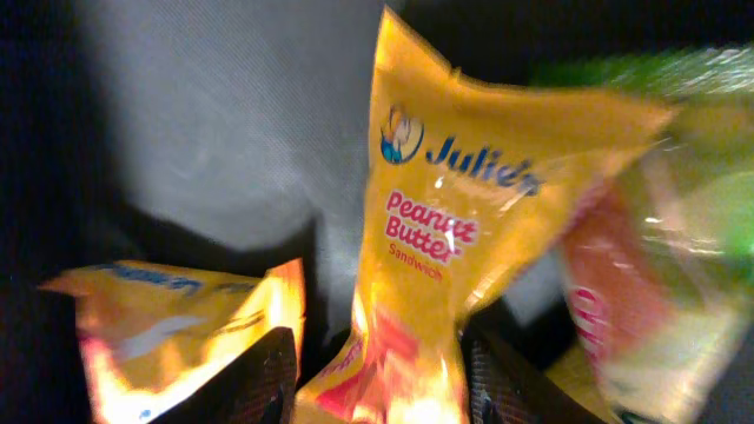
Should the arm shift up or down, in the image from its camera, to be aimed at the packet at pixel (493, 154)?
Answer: up
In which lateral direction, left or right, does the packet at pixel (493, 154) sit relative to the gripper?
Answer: right
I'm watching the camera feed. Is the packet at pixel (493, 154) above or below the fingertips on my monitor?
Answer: above
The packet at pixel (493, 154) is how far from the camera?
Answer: 74 millimeters
